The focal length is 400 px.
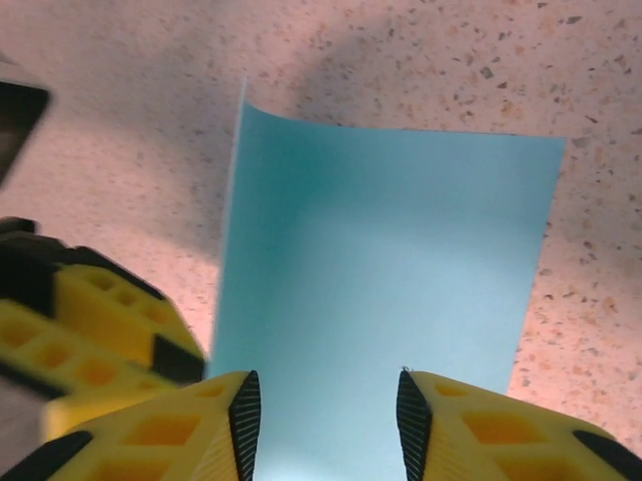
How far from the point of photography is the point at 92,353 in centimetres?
11.5

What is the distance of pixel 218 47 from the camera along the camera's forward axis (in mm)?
221

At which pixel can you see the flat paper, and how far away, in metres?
(391, 291), 0.163 metres

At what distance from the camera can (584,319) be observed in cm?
12.5

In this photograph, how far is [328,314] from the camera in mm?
182

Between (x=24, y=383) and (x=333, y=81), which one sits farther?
(x=333, y=81)

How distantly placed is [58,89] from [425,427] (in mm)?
401

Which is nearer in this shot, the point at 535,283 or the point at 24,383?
the point at 24,383

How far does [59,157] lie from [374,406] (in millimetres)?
337

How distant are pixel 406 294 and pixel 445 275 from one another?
0.060 ft

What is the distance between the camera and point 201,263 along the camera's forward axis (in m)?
0.233

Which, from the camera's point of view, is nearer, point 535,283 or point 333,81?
point 535,283

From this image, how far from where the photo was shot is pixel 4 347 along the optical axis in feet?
0.337

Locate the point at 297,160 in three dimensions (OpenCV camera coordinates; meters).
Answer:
(-0.011, -0.039, 0.190)

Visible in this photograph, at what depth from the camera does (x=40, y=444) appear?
0.098m

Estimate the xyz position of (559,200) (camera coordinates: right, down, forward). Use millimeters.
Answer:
(78, -13, 128)

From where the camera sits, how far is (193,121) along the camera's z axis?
0.771ft

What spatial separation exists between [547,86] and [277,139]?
118 mm
